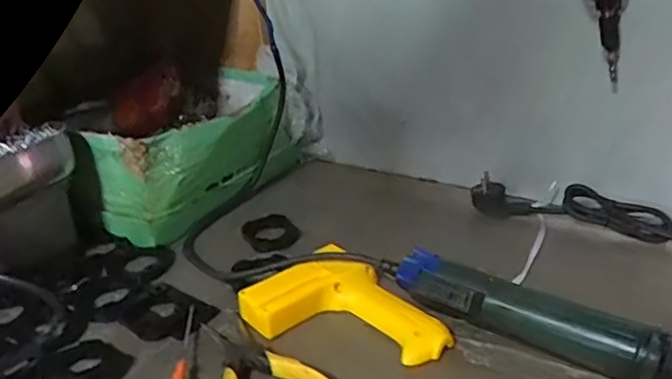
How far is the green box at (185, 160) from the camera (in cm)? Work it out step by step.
Edges: (80, 217), (283, 125)
True span ≈ 25.5 cm
Span in the image = √((283 − 80)² + (217 − 125)²) = 223 px
Focal length ≈ 580 px
Distance from the camera = focal length × true span ÷ span in the image = 580 × 25.5 ÷ 223 = 66.3 cm
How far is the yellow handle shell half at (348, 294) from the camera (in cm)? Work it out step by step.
Edges: (238, 294), (453, 335)
True span ≈ 17.4 cm
Span in the image = √((453 − 238)² + (335 − 294)²) = 219 px
Distance from the camera = focal length × true span ÷ span in the image = 580 × 17.4 ÷ 219 = 46.1 cm
